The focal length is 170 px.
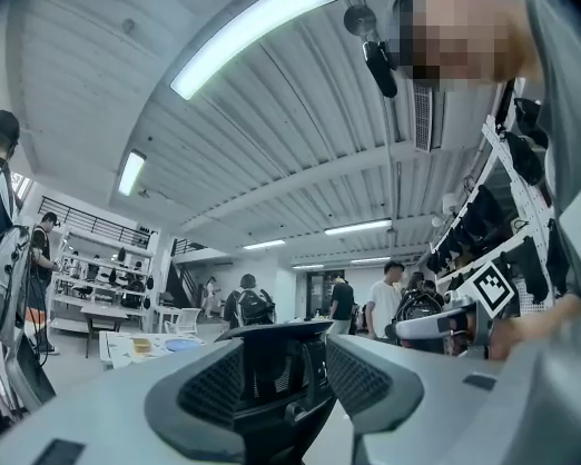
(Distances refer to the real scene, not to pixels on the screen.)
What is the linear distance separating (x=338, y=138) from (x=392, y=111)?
634 mm

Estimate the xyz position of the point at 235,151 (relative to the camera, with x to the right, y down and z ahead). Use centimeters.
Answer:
(-68.8, -104.3, 199.5)

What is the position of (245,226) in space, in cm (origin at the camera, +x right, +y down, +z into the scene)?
(-111.0, -16.1, 405.4)

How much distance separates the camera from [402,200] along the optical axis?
8.927ft

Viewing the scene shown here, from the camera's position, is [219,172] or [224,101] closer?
[224,101]

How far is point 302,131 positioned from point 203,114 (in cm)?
107.5

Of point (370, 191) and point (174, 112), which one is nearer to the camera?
point (174, 112)

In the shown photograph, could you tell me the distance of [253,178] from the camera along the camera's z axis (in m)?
2.484

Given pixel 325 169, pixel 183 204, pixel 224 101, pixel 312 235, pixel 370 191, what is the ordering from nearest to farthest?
1. pixel 224 101
2. pixel 325 169
3. pixel 370 191
4. pixel 183 204
5. pixel 312 235

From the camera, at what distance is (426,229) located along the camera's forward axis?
3592 millimetres

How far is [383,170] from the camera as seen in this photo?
2.139 m

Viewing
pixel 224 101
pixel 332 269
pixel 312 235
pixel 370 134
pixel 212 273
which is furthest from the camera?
pixel 212 273

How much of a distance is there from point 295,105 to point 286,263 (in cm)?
452.9

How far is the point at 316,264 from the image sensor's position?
5159mm

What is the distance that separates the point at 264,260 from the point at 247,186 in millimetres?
3122

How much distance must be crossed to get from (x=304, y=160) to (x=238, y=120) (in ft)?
3.085

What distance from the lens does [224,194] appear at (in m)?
2.842

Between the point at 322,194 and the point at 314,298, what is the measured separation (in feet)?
11.879

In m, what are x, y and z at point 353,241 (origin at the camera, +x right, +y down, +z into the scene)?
(1.759, 0.246, 4.550)

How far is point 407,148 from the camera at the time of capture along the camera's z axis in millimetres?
1589

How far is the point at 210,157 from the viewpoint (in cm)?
205.0

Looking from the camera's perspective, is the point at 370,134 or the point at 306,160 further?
the point at 306,160

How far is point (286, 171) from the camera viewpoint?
232.2 centimetres
